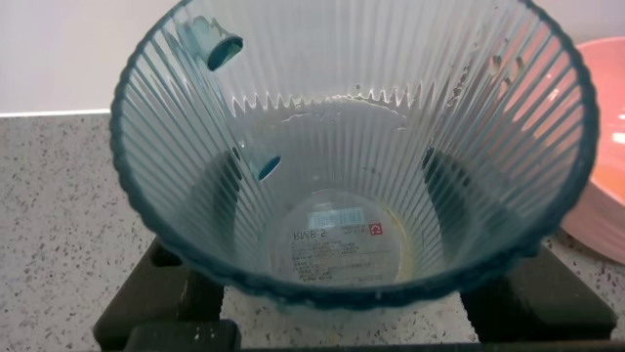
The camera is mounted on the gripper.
The camera sees the surface at 77,260 at a depth of 21.3 cm.
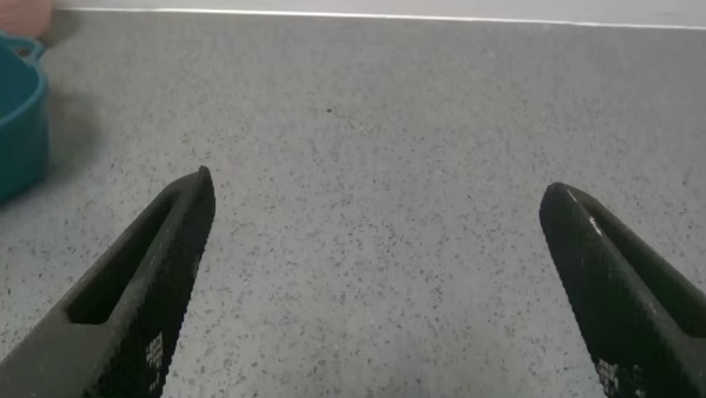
The camera sees the surface at 46,358 at a depth of 6.6 cm.
